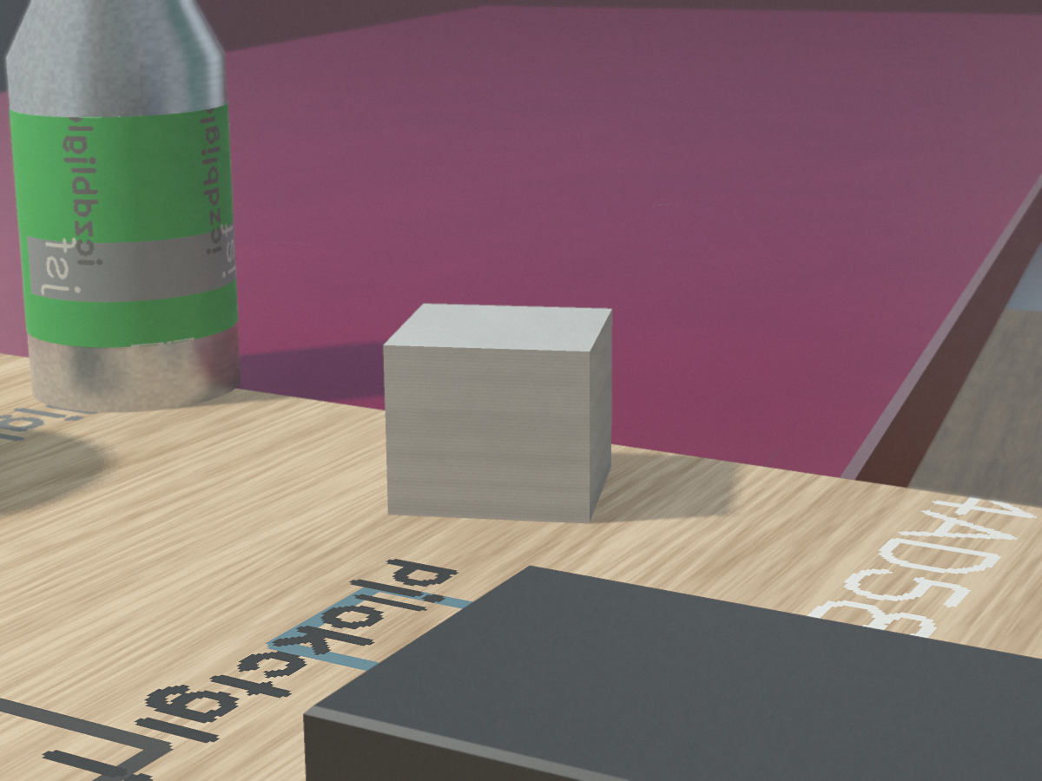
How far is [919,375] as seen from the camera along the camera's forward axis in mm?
467

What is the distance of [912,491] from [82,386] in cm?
18.4

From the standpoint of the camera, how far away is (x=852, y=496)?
366 millimetres

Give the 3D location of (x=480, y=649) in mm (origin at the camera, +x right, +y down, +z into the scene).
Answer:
(-5, 30, 219)

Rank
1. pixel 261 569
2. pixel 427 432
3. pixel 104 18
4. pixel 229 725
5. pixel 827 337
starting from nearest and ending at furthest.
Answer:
pixel 229 725 < pixel 261 569 < pixel 427 432 < pixel 104 18 < pixel 827 337

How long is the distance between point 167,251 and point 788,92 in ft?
2.26

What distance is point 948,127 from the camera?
908 mm

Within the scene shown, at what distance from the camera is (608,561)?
1.092 ft

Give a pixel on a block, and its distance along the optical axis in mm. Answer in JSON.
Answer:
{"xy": [498, 412], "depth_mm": 349}

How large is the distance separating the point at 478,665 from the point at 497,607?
1.7 centimetres

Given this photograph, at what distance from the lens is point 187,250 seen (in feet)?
1.39

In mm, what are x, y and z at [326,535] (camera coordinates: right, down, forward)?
(-35, 26, 347)

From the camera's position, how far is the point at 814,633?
223mm

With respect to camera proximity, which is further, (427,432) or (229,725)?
(427,432)

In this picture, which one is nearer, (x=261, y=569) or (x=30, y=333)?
(x=261, y=569)

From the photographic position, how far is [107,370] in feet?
1.40

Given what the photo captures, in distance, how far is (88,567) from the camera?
0.33 m

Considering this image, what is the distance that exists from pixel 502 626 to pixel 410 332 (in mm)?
140
